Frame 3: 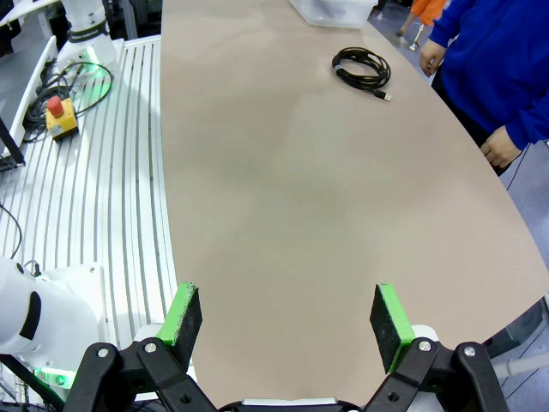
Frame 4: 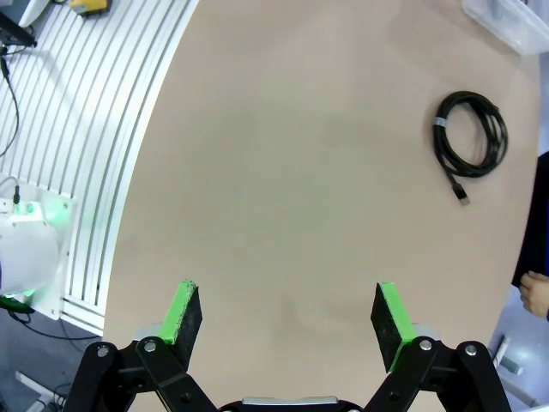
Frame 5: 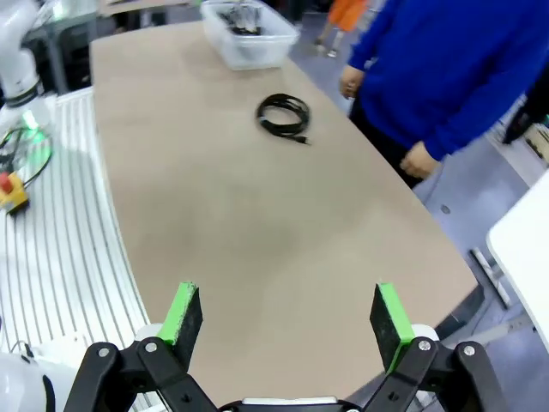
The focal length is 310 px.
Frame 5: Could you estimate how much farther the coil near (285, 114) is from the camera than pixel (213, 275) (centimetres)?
approximately 25.8 cm
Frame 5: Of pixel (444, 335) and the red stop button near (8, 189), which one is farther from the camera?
pixel (444, 335)
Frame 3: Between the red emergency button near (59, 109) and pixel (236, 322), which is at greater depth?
the red emergency button near (59, 109)
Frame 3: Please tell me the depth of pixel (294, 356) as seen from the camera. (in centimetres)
approximately 32.1 cm
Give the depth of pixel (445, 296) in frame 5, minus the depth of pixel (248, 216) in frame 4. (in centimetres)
16.8 cm
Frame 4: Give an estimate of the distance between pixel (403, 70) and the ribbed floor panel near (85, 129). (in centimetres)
approximately 53.3 cm
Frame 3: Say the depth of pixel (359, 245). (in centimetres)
approximately 39.9 cm
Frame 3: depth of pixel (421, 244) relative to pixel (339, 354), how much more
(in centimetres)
approximately 8.4 cm
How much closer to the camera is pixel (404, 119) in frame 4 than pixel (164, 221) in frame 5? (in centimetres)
13.8 cm
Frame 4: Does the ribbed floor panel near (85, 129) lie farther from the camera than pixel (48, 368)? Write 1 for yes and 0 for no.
0
